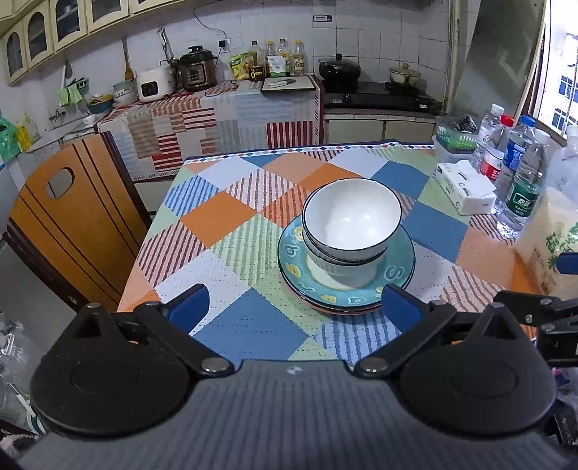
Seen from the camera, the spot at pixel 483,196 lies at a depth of 46 cm.
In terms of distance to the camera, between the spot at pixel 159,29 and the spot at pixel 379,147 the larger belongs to the spot at pixel 159,29.
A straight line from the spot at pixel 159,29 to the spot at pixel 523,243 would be 204 cm long.
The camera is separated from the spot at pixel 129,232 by 65 cm.
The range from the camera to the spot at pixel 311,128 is 140 cm.
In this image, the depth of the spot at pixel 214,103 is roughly 127 cm.
